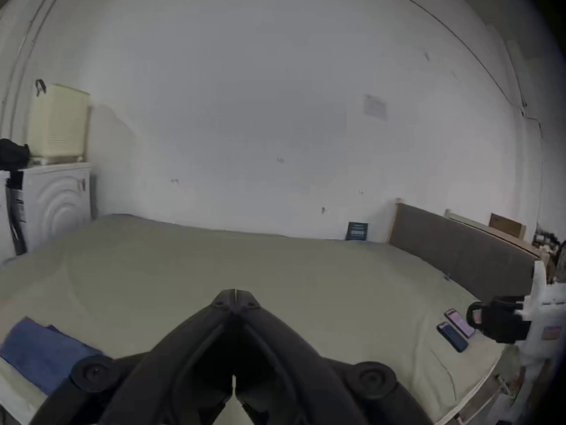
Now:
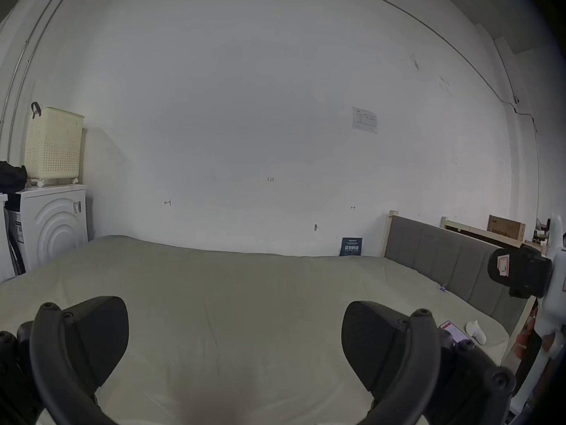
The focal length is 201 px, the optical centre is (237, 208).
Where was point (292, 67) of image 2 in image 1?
[304, 50]
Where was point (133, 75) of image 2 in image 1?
[141, 52]
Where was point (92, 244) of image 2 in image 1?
[96, 223]
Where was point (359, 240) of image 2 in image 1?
[364, 226]
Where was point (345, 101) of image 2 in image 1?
[356, 86]
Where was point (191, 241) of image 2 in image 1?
[197, 220]
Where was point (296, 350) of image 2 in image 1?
[310, 329]
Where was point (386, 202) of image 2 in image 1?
[392, 189]
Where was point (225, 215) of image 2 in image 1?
[233, 194]
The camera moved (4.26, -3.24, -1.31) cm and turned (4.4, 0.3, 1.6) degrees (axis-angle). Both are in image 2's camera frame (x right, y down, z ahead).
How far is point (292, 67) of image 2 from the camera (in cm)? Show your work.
Same point in image 1: (304, 50)
Lens distortion: too large to triangulate
Estimated depth ≈ 112.1 cm
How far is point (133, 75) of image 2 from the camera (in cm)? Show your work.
Same point in image 1: (141, 52)
Lens distortion: too large to triangulate
Estimated depth ≈ 111.2 cm
